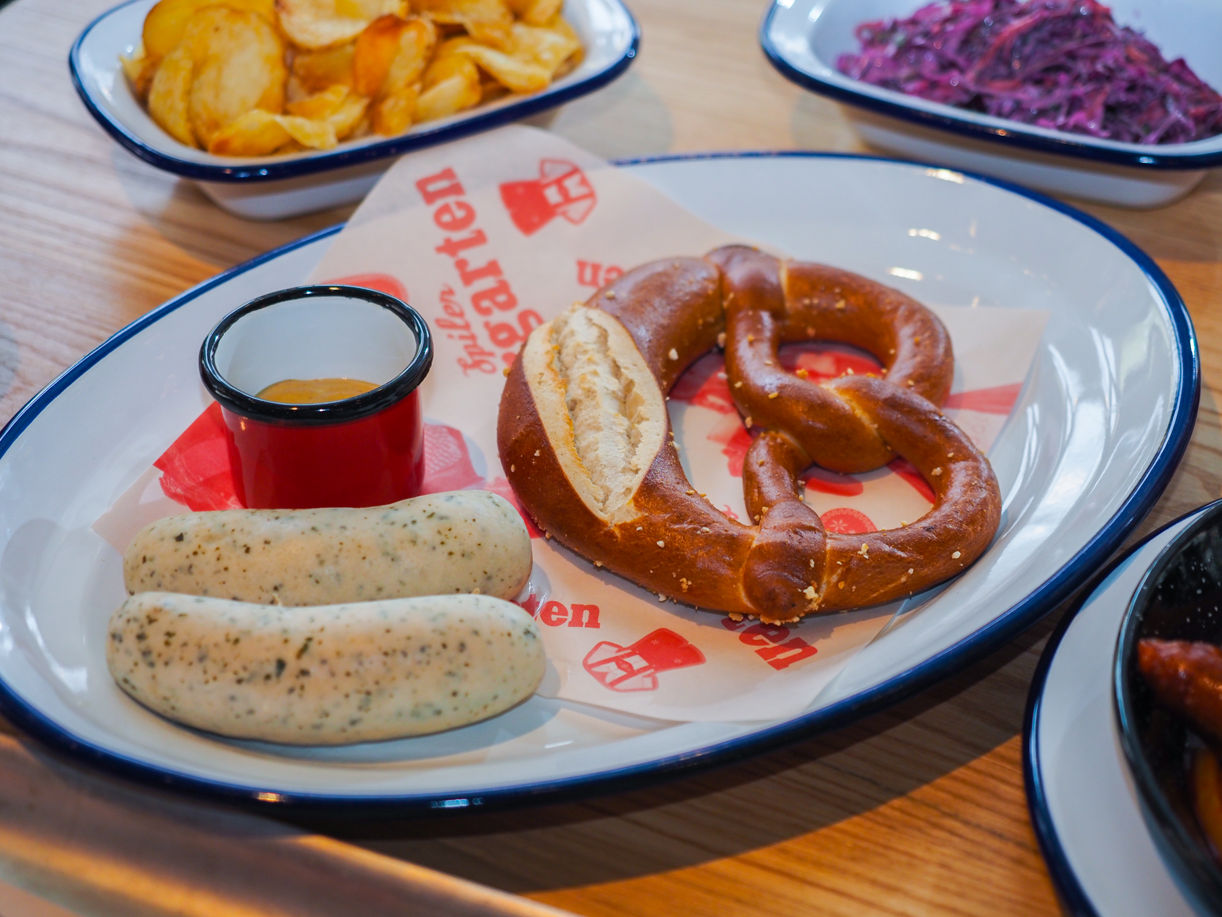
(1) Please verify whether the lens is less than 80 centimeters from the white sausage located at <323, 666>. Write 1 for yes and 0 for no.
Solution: 1
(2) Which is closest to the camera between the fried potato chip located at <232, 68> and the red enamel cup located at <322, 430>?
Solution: the red enamel cup
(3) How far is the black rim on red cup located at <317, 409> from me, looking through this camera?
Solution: 40.4 centimeters
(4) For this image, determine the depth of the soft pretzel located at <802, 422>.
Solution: 46.7 centimeters
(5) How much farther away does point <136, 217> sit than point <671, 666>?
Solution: 17.1 centimeters
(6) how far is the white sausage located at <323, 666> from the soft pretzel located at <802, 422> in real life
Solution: 17.9 centimeters
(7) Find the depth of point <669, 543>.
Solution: 42.2 centimeters
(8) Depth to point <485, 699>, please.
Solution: 37.2 centimeters
